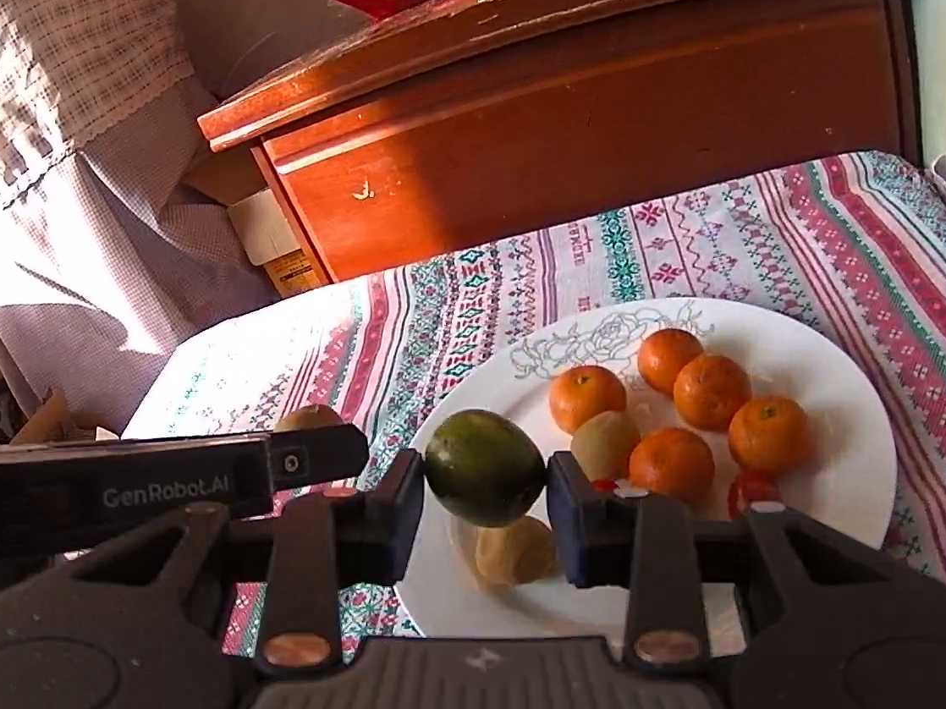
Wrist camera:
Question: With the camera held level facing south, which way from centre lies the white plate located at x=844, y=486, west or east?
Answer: west

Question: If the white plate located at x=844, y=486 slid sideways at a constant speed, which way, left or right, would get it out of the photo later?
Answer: left

